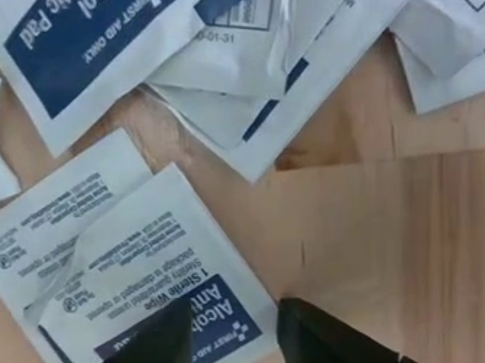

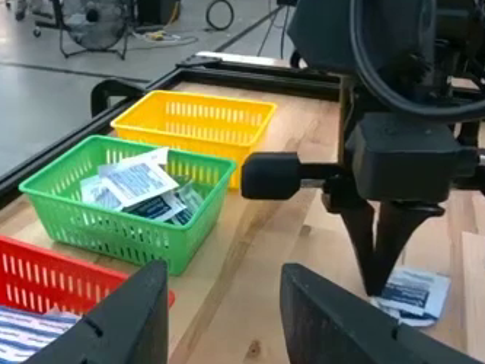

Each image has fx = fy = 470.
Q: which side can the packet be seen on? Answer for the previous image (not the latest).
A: Left
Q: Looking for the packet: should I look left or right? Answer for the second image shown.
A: Right
